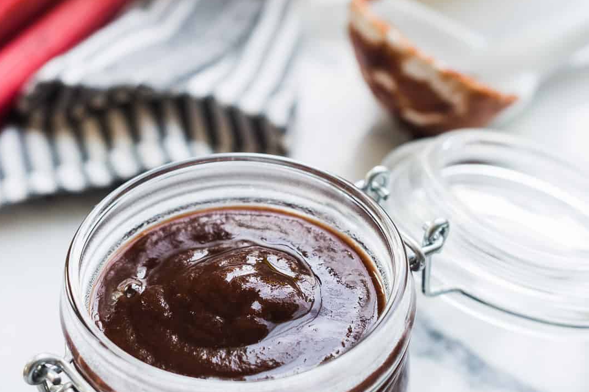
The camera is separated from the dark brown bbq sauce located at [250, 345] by 0.416m.
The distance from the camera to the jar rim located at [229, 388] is 0.392m.
